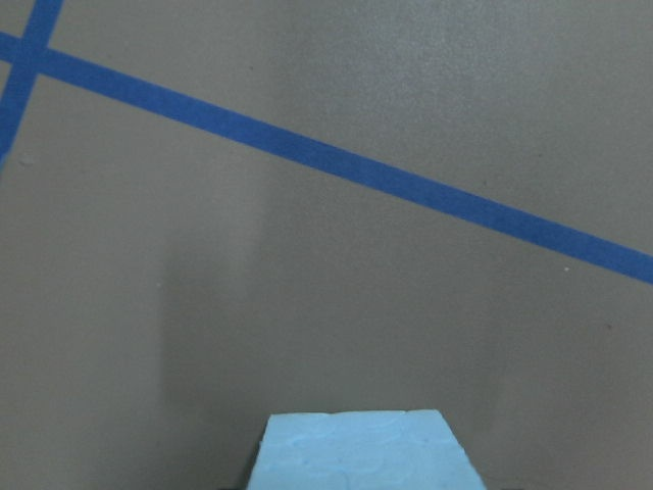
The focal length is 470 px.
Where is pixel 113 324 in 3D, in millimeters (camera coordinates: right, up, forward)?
(-78, -29, 172)

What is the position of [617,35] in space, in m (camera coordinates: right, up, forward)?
(0.107, 0.076, 0.172)

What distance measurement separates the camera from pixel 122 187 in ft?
0.560

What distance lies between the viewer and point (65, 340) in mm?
172

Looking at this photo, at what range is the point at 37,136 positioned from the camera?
17.0cm

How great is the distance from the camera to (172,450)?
0.567 ft

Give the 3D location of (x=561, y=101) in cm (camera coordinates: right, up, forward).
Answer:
(8.6, 5.2, 17.2)

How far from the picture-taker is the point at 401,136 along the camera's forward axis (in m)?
0.172

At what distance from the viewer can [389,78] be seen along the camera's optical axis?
17.1cm

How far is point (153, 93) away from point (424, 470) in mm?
153

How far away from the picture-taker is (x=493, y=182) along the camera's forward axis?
0.565ft

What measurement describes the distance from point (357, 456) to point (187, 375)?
7.0cm

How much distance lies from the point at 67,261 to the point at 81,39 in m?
0.081

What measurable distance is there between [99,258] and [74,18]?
0.087m

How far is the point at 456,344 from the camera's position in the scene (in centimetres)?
17.3

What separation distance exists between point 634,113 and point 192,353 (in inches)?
7.26

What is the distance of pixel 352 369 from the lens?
0.173m
